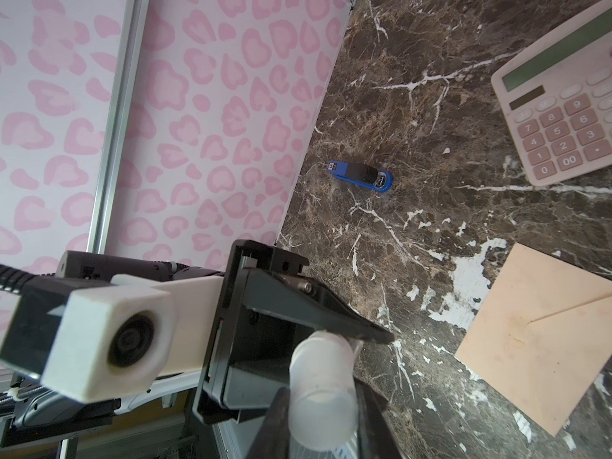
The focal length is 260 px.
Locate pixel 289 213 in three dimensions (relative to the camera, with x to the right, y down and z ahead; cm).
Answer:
(-4.3, -4.1, 70.7)

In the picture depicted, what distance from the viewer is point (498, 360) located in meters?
0.30

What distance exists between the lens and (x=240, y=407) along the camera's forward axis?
0.13 metres

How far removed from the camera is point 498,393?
0.30m

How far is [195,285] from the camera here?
145 mm

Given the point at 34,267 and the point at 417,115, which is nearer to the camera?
the point at 417,115

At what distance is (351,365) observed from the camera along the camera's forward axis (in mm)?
103

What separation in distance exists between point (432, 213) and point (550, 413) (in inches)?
10.03

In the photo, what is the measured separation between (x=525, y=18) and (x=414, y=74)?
157 millimetres

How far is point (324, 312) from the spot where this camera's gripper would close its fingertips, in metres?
0.04

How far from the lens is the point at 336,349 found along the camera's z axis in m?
0.10

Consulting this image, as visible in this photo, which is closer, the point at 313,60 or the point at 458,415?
the point at 458,415

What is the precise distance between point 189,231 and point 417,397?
0.61 meters

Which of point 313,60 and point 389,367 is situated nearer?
point 389,367

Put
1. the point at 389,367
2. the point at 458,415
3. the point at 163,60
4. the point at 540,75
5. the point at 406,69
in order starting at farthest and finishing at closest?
the point at 163,60, the point at 406,69, the point at 389,367, the point at 458,415, the point at 540,75

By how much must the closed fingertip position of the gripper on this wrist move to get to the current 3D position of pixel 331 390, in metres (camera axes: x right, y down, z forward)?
(0.004, -0.001, -0.009)

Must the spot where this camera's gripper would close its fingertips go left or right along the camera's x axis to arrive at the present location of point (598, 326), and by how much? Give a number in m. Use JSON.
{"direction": "right", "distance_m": 0.285}

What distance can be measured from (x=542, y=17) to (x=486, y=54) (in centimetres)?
6.3

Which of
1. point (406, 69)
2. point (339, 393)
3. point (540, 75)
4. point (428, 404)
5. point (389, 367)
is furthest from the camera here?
point (406, 69)

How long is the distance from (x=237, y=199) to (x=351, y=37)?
0.47m

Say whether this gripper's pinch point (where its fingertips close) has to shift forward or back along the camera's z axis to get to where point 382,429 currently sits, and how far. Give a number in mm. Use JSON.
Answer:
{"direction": "back", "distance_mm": 27}

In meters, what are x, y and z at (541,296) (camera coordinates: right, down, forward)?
(0.267, 0.071, 0.275)

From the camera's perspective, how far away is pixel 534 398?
0.27 metres

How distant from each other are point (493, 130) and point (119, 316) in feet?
1.42

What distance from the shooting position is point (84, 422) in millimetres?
367

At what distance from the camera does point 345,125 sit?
57.3cm

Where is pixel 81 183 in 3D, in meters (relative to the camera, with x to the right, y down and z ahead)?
(-0.452, -0.088, 0.549)
